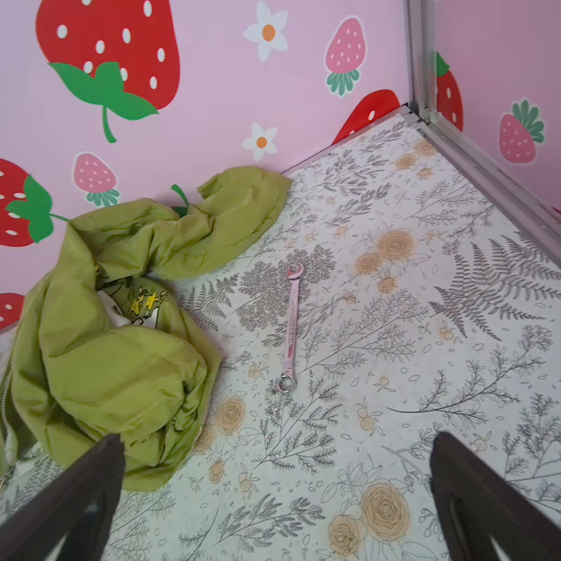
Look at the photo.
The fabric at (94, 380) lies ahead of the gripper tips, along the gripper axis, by 23.0 cm.
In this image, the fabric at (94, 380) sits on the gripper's left.
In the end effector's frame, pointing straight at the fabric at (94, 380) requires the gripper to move down.
